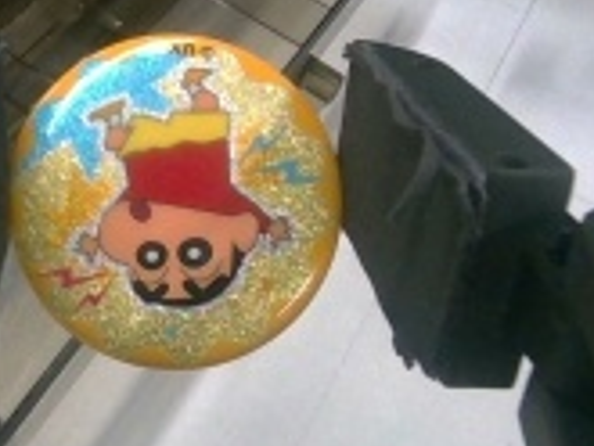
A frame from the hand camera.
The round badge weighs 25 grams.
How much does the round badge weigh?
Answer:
25 grams
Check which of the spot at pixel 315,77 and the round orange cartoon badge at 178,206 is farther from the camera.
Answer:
the spot at pixel 315,77
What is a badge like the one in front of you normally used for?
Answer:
Pinning on clothes or bags as decoration
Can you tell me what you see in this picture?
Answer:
I see a round, glittery badge with an upside-down cartoon character on it, next to a dark, block-like gripper finger, with a pale tiled surface behind.
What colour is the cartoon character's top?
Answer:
Red
